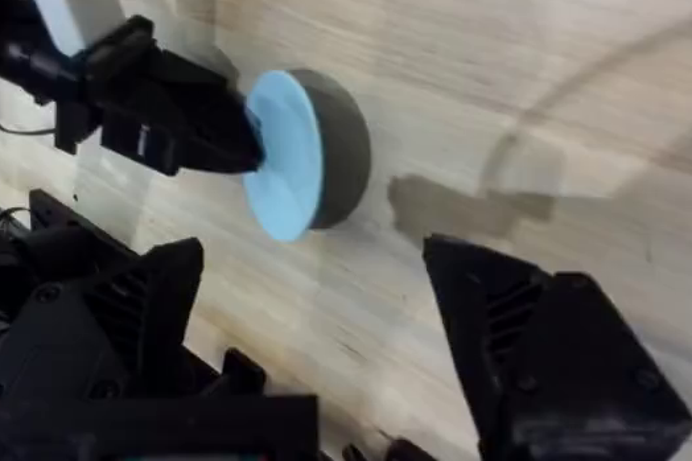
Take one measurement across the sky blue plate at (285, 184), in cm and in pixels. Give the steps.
True size: about 11.3 cm
Edge pixels: (283, 241), (286, 72)
Apparent size = sqrt((286 - 283)^2 + (241 - 72)^2) = 169 px
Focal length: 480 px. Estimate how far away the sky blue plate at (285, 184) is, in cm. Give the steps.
Distance from the camera = focal length * true size / apparent size = 480 * 11.3 / 169 = 32.1 cm
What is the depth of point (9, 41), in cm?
30.9
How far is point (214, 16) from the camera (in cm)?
36.2
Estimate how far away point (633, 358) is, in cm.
11.5
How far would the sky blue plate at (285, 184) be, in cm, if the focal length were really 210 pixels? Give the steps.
Distance from the camera = focal length * true size / apparent size = 210 * 11.3 / 169 = 14.0 cm
